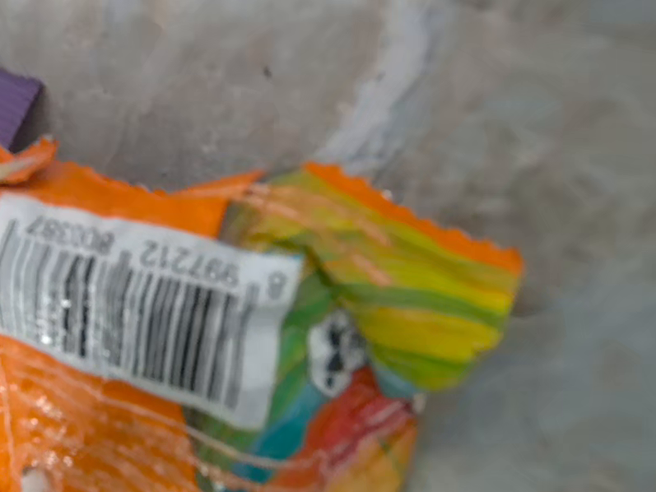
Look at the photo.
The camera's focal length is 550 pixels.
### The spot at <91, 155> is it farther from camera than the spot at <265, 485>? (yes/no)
yes

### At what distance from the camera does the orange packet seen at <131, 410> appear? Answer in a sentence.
From the viewpoint of this photo, the orange packet seen at <131, 410> is 59 mm away.

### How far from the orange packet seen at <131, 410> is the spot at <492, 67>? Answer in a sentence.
The vector from the spot at <492, 67> to the orange packet seen at <131, 410> has a length of 53 mm.

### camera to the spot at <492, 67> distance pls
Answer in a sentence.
The distance between the lens and the spot at <492, 67> is 71 mm.

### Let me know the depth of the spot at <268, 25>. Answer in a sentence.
From where the picture was taken, the spot at <268, 25> is about 79 mm away.

